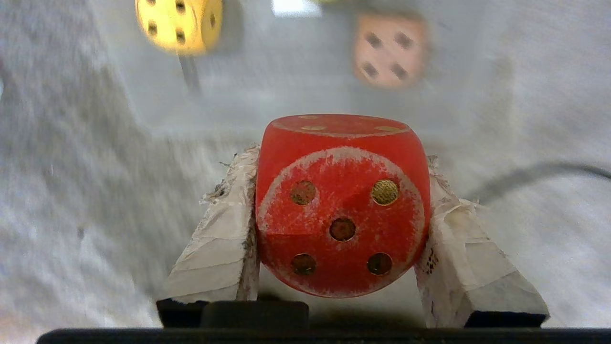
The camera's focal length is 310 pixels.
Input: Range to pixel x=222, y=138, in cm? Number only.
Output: 34.5
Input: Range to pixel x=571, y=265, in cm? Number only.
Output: 39.5
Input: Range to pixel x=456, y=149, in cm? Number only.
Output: 31.8
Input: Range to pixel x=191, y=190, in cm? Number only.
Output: 39.8
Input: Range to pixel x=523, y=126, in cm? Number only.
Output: 29.5
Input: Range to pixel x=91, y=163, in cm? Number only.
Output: 38.9
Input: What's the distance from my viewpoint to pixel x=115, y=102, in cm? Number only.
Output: 33.3
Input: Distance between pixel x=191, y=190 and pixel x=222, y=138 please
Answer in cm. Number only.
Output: 9.7
